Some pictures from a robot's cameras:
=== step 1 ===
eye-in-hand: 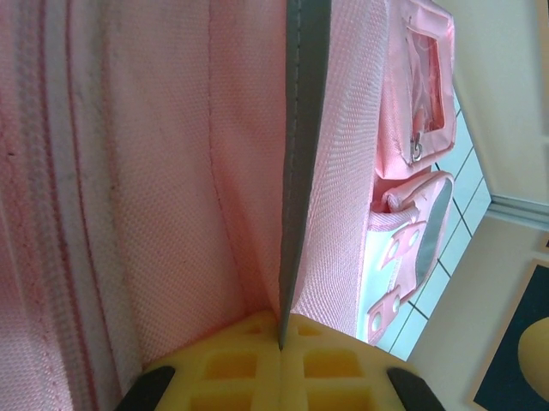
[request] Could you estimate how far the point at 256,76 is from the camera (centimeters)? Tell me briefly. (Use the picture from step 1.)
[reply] 7.8 centimeters from the camera.
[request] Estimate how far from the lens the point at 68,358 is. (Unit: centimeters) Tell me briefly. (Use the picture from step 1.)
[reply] 6.1 centimeters.
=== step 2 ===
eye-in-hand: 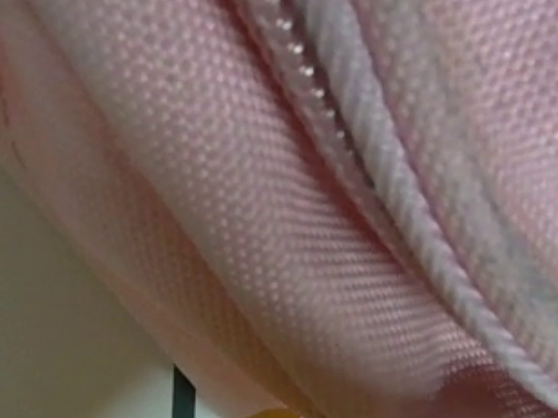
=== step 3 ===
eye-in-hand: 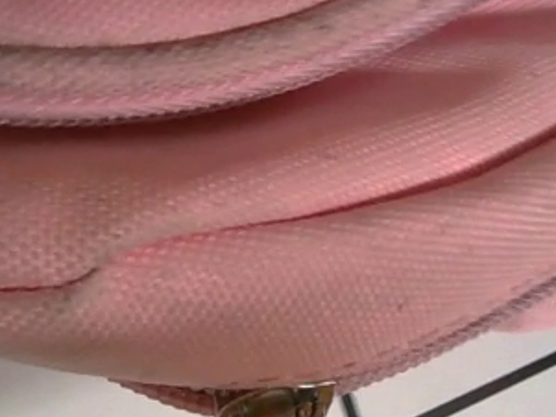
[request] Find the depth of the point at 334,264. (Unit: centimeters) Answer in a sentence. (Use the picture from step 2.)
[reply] It's 6.2 centimeters away.
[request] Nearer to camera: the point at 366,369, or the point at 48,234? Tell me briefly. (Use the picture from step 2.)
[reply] Closer: the point at 366,369
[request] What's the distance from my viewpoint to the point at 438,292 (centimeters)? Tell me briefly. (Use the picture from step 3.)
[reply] Looks like 7.8 centimeters.
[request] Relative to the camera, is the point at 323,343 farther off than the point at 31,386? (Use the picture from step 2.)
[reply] No.
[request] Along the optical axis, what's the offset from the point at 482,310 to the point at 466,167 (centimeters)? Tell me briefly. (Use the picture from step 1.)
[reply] About -9.7 centimeters.
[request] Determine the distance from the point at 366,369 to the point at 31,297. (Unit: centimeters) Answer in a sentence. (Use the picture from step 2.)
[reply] It comes to 5.2 centimeters.
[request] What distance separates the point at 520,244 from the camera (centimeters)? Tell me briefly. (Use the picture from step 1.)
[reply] Depth: 73.2 centimeters.
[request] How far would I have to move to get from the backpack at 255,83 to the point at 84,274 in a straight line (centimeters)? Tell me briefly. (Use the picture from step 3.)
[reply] Around 2.5 centimeters, point to point.
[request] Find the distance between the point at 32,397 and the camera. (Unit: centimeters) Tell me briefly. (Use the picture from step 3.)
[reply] Maybe 16.4 centimeters.
